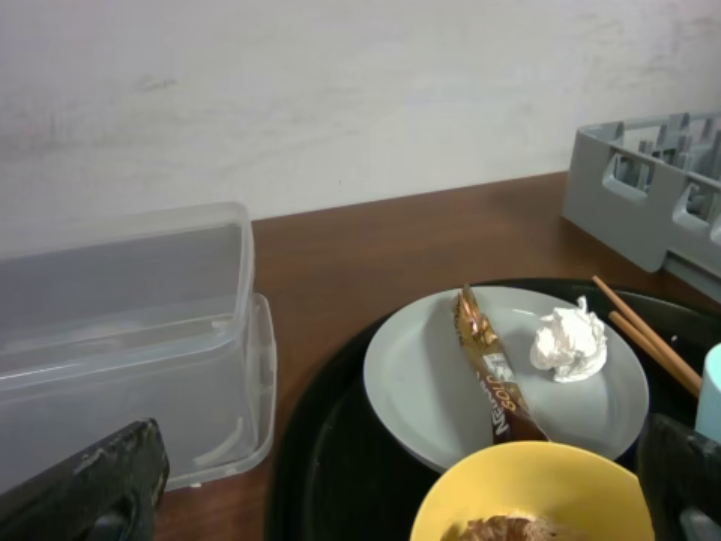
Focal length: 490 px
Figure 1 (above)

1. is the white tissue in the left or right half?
right
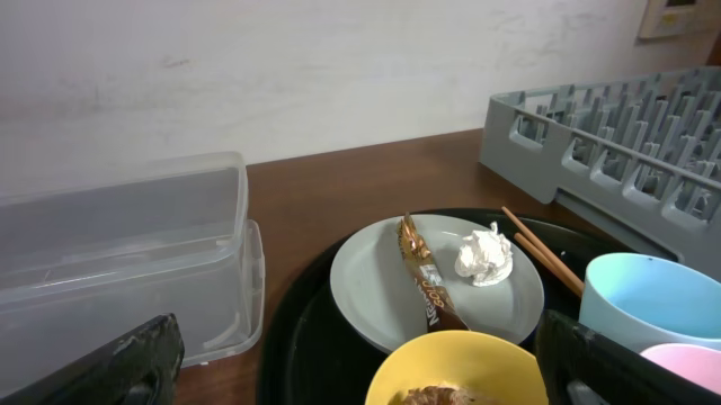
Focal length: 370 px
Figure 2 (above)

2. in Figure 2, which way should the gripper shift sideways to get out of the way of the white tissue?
left
